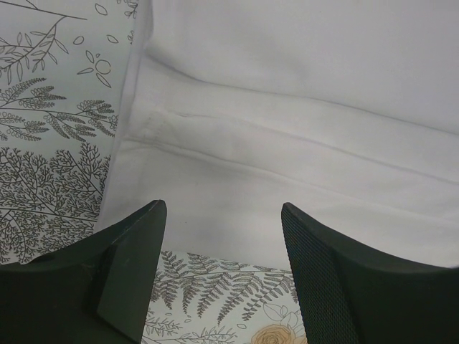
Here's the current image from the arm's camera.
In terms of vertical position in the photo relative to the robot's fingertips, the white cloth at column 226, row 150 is further up.
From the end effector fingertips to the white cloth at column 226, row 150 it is 0.049 m.
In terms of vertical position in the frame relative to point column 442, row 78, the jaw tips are further down.
